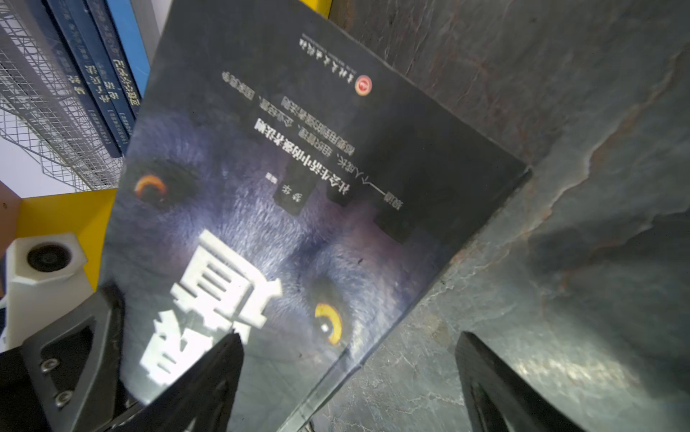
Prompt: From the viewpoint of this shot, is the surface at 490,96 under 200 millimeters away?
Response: yep

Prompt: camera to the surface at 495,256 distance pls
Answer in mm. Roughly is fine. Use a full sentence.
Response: The estimated depth of the surface at 495,256 from the camera is 113 millimeters.

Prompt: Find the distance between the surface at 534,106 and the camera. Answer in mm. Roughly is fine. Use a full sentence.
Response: Judging by eye, the surface at 534,106 is 90 millimeters from the camera.

